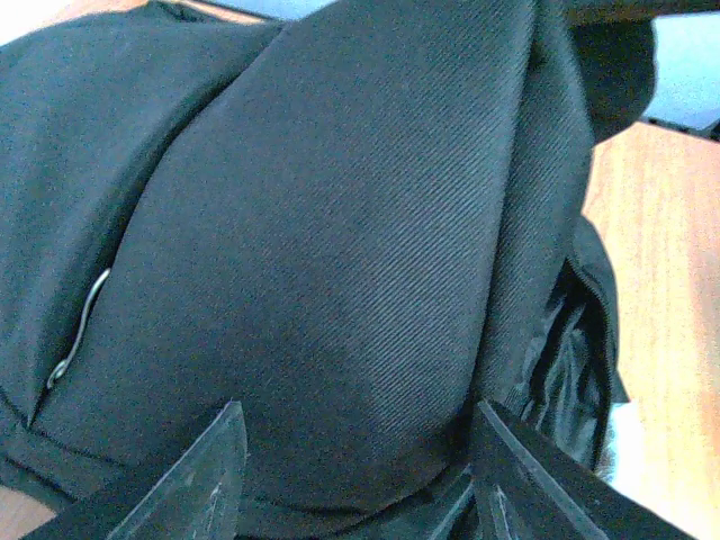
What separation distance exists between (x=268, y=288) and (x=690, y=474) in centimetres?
27.5

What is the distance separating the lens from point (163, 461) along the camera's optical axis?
0.068 meters

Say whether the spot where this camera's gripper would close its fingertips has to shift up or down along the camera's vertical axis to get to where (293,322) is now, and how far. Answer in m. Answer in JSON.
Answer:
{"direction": "up", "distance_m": 0.023}

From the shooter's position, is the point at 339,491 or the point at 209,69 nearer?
the point at 339,491

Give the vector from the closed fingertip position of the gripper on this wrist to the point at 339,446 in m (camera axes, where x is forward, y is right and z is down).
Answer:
(0.007, -0.005, 0.006)

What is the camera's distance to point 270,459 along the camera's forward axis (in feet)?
0.375

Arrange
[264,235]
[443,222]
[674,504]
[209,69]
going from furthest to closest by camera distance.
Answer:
[674,504] → [209,69] → [264,235] → [443,222]

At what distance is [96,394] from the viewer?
15.1cm

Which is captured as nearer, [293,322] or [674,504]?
[293,322]

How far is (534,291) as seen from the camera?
0.294 feet

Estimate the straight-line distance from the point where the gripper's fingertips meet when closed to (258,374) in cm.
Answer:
3.0

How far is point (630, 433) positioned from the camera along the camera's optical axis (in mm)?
256

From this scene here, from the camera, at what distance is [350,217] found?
9.1 cm

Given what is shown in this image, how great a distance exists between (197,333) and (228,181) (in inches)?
1.64

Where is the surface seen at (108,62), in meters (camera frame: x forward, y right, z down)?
(0.185, -0.105, -0.089)

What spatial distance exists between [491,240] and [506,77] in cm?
2.9

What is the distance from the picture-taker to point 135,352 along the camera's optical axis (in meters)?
0.136

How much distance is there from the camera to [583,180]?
87 mm

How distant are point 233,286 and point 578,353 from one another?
0.766 feet

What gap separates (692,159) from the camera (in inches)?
15.35

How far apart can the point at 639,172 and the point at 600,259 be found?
0.131m

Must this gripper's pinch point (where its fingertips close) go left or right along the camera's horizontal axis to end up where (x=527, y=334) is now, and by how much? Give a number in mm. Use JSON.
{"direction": "right", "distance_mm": 37}

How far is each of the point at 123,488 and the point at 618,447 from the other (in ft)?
0.901

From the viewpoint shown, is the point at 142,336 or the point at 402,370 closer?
the point at 402,370

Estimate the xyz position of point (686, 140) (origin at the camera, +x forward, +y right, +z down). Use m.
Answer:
(0.403, 0.307, -0.123)

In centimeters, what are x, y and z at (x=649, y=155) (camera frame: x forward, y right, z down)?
(38.9, 26.3, -10.4)

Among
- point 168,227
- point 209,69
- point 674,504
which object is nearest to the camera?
point 168,227
